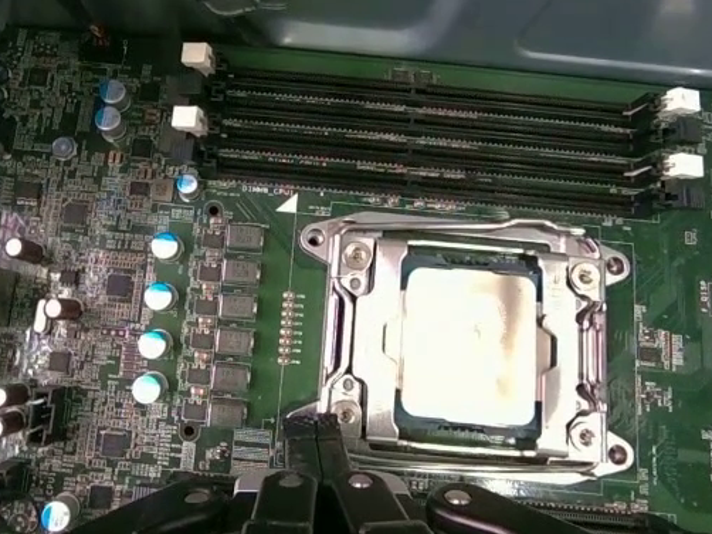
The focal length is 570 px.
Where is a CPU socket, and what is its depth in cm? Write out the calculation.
Position in the image: (464, 367)
Edges: (324, 341), (605, 354)
Size in the image = sqrt((605 - 324)^2 + (354 - 341)^2) = 281 px
Actual size: about 8.3 cm
Depth = focal length * actual size / size in the image = 570 * 8.3 / 281 = 16.8 cm
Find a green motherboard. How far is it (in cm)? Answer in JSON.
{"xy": [95, 208], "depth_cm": 17.6}
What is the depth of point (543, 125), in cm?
18.1
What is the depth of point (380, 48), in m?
0.187
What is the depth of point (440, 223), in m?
0.173
